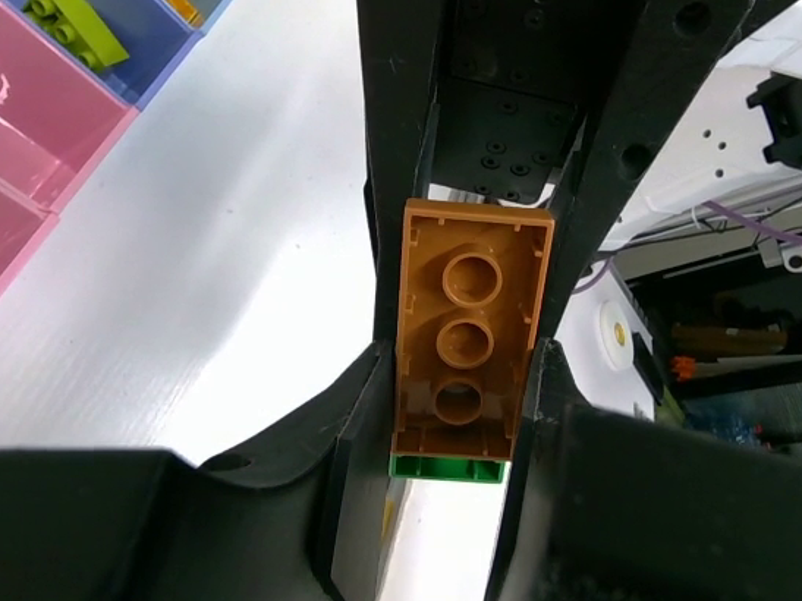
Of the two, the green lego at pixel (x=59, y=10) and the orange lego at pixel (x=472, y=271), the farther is the green lego.
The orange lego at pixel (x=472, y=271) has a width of 3.1 cm.
